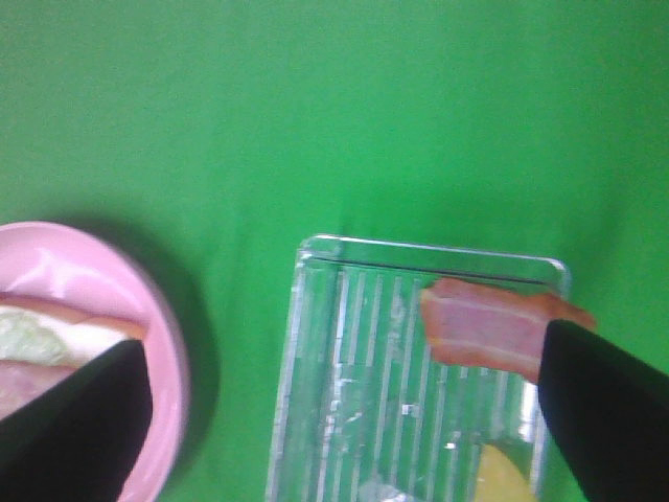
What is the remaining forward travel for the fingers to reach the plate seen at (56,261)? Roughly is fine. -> It's 223 millimeters.
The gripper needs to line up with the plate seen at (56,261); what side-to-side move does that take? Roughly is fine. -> Estimate: 180 millimeters to the left.
